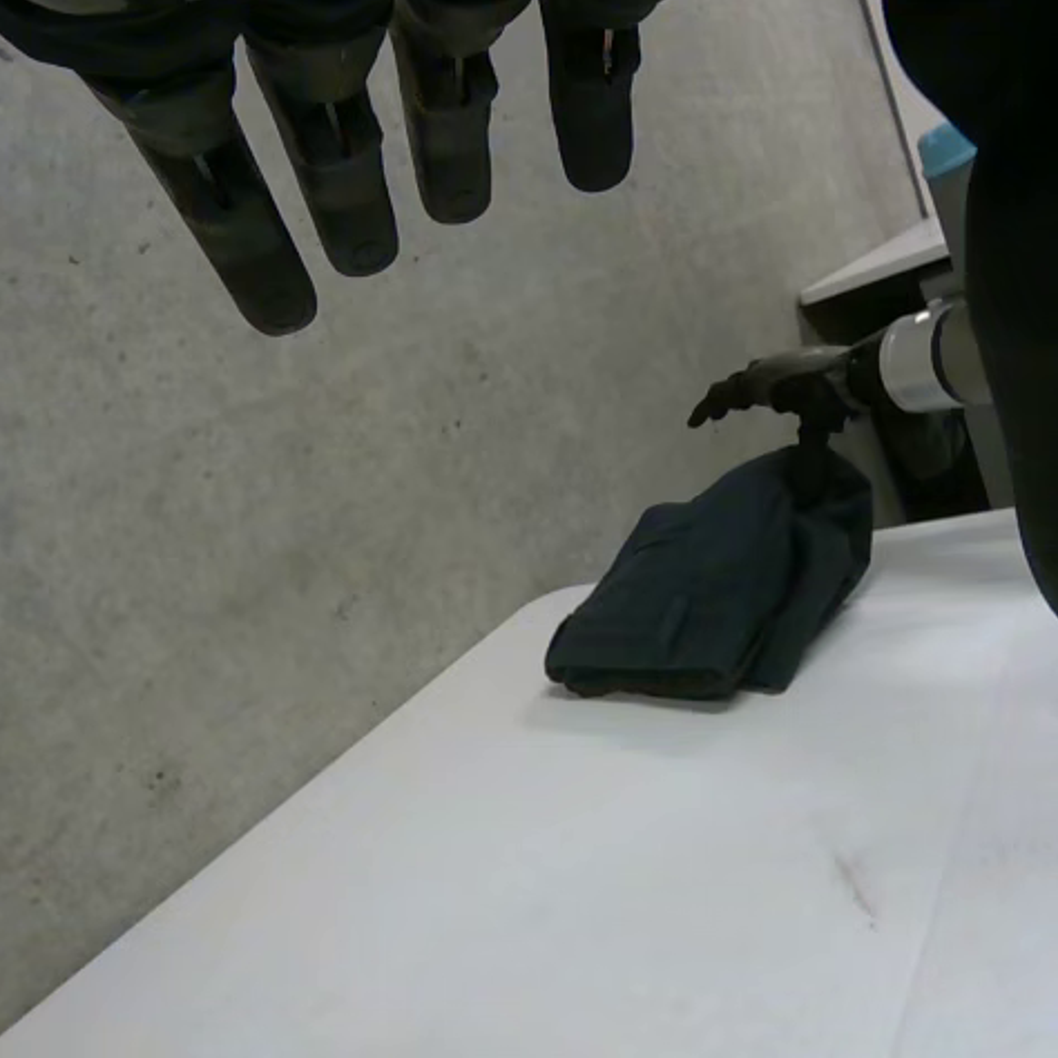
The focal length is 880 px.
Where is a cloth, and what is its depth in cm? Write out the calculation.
Location: (726, 579)
Edges: (645, 693), (827, 450)
Apparent size = √((827 − 645)² + (693 − 450)²) = 304 px
Actual size ≈ 21.8 cm
Distance from the camera = focal length × actual size ÷ apparent size = 880 × 21.8 ÷ 304 = 63.1 cm
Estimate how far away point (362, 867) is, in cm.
55.2
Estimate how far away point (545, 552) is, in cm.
102.0
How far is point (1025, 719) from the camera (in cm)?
43.6
